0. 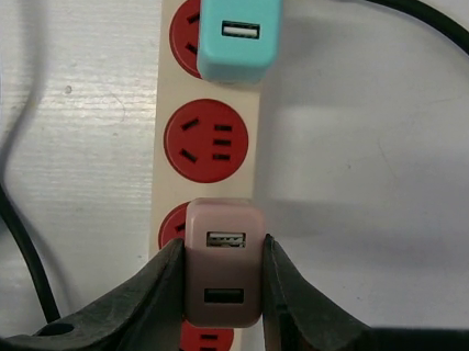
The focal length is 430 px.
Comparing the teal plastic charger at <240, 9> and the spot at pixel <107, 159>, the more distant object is the spot at pixel <107, 159>.
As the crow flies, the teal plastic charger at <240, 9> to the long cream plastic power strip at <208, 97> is 5 cm.
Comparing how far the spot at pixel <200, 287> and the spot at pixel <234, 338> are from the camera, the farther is the spot at pixel <234, 338>.
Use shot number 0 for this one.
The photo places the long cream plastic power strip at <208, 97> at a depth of 19 cm.
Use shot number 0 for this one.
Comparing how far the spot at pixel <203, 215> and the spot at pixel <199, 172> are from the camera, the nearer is the spot at pixel <203, 215>.
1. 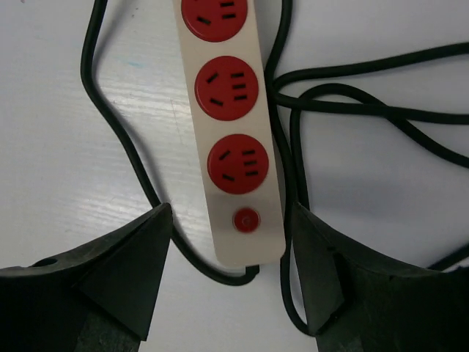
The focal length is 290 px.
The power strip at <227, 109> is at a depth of 17 cm.
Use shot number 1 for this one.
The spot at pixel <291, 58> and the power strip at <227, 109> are 6 cm apart.
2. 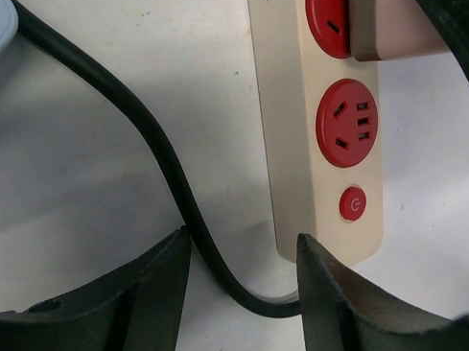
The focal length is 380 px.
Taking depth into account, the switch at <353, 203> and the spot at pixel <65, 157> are 11 cm apart.
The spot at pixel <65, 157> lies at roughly 13 cm from the camera.
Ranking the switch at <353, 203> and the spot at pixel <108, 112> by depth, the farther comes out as the switch at <353, 203>.
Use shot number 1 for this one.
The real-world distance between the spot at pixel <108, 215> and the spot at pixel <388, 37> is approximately 23 cm.
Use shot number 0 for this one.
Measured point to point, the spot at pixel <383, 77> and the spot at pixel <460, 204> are 7 cm apart.
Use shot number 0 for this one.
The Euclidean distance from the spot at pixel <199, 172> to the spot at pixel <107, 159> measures 6 cm.
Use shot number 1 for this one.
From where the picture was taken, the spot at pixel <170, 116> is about 20 cm away.
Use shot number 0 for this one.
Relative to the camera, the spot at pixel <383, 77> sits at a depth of 21 cm.
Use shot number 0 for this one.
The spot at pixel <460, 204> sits 21 cm from the camera.
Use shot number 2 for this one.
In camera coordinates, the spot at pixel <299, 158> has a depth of 15 cm.
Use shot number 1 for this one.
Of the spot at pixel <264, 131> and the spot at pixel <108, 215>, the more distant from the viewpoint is the spot at pixel <108, 215>.
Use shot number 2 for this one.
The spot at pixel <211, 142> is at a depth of 16 cm.
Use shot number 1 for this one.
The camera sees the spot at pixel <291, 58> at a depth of 19 cm.
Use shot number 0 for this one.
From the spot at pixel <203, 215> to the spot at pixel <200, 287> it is 2 cm.
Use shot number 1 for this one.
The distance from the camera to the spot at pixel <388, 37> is 18 cm.
